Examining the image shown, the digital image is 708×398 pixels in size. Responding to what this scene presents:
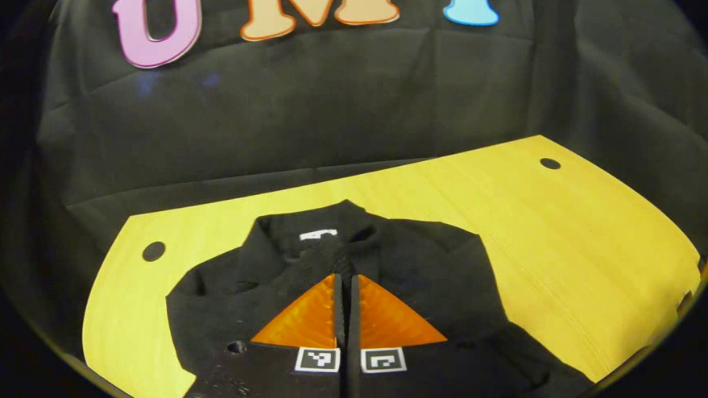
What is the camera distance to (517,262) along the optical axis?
27.6cm

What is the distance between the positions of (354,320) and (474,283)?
0.20 m

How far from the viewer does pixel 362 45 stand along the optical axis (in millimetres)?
413

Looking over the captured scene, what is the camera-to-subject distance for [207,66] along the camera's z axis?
0.39 meters

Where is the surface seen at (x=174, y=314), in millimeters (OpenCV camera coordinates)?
(-208, 165, 216)

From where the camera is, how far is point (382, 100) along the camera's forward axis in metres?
0.50

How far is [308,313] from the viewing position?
106mm

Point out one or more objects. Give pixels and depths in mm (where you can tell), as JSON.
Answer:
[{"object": "black jacket", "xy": [448, 270], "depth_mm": 263}, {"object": "yellow table", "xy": [585, 229]}]

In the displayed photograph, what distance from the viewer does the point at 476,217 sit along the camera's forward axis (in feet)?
1.18

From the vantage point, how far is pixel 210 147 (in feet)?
1.66

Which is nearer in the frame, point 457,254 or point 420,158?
point 457,254

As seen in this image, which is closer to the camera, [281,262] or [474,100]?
[281,262]

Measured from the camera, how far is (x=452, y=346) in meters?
0.07

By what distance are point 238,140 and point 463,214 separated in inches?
18.95

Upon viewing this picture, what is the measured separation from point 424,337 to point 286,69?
0.51m

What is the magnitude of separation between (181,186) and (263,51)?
16.89 inches

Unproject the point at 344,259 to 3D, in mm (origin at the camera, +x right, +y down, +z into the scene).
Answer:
(-11, 78, 282)

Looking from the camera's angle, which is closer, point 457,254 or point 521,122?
point 457,254
